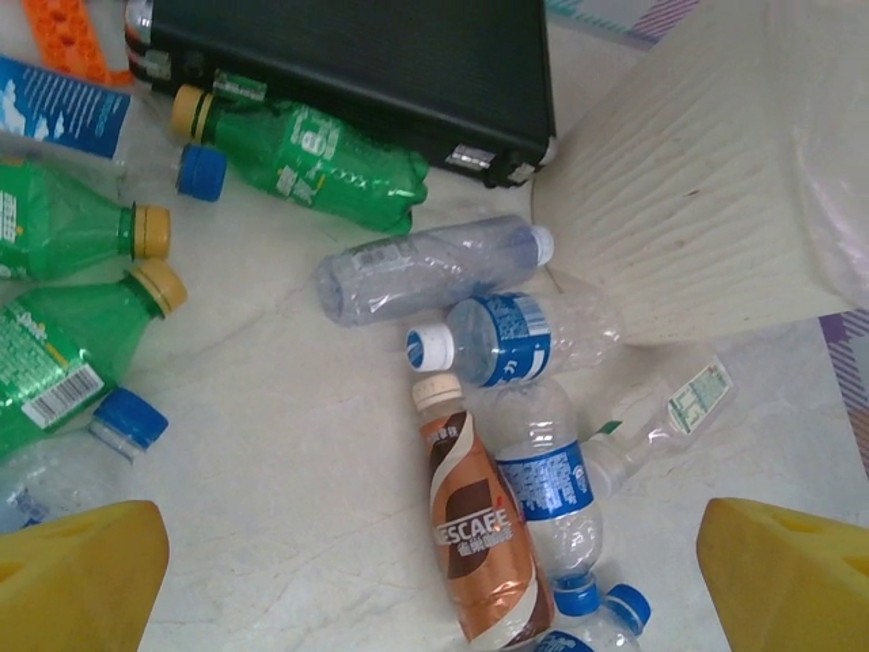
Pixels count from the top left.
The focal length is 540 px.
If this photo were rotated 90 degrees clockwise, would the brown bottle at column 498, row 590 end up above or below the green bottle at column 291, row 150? Below
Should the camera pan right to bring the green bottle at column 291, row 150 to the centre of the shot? No
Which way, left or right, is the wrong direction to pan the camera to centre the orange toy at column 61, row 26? Right
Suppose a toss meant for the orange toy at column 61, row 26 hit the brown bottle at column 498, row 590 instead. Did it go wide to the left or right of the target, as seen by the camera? Right
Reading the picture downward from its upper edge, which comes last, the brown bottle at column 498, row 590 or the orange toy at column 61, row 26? The brown bottle
